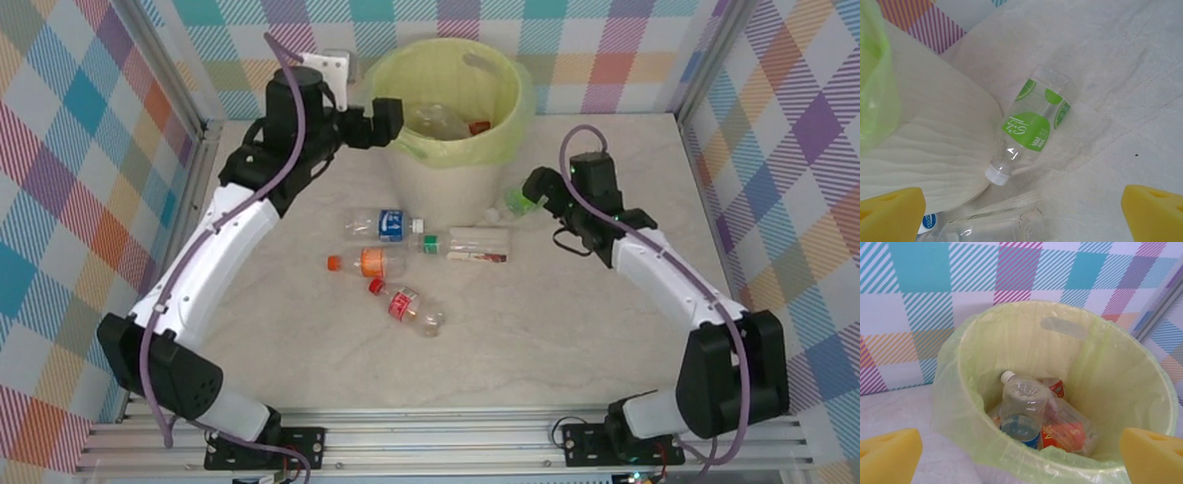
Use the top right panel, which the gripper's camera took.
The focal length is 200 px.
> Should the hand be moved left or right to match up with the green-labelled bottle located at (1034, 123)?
Right.
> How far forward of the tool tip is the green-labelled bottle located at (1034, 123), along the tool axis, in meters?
0.136 meters.
